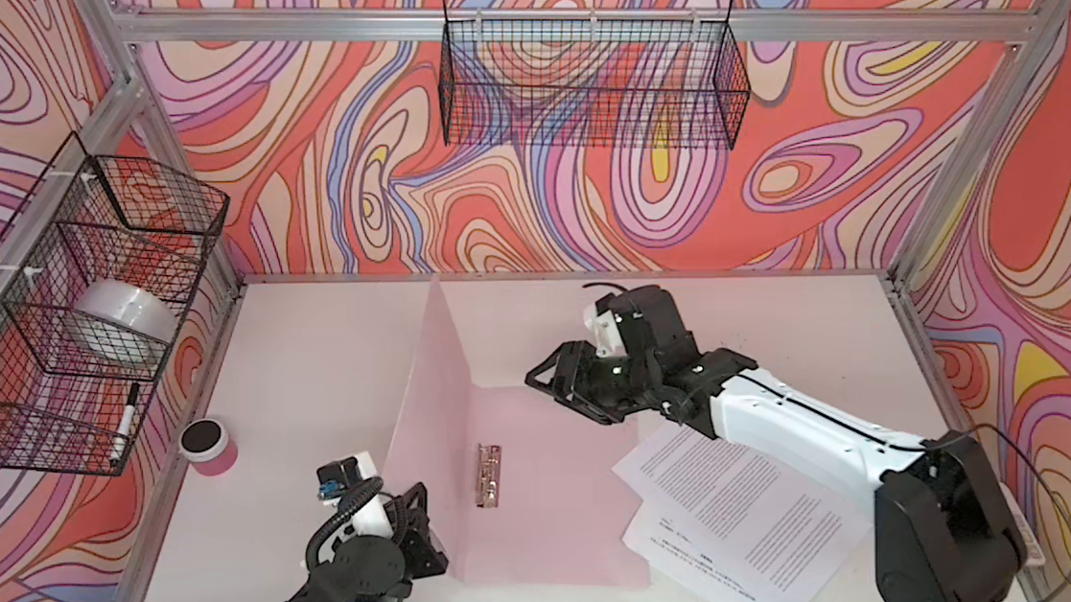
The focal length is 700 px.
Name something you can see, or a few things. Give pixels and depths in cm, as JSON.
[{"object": "white tape roll in basket", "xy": [131, 309], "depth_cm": 73.9}, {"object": "pink cup with black lid", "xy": [204, 442], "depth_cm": 95.0}]
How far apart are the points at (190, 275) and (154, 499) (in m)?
0.389
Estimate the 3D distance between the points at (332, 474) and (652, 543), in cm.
46.1
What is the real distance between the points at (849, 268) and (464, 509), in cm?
84.1
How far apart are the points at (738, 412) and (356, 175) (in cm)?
76.5
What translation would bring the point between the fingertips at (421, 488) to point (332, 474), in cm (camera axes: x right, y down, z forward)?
-6.1, -3.8, -12.5
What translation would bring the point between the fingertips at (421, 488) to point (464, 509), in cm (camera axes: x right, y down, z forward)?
2.8, 6.7, 18.8
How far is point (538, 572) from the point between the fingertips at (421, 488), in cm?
22.1
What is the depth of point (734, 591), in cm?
87.9
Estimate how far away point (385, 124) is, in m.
1.062
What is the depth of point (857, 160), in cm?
112.0
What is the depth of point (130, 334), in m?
0.720
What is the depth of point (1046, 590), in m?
0.932
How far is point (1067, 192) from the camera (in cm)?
89.0
